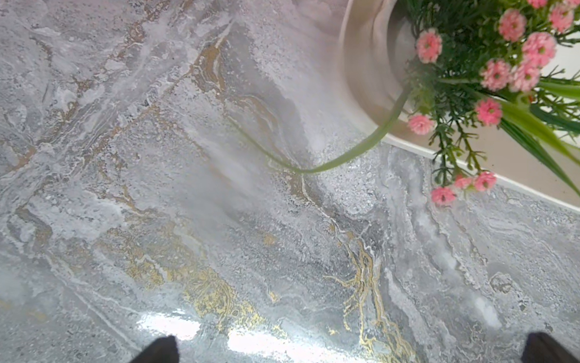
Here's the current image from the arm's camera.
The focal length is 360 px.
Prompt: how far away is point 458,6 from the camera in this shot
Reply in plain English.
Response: 136 millimetres or so.

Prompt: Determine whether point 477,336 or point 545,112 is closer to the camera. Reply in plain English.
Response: Closer: point 545,112

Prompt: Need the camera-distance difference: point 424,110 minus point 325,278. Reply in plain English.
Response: Roughly -150 millimetres.

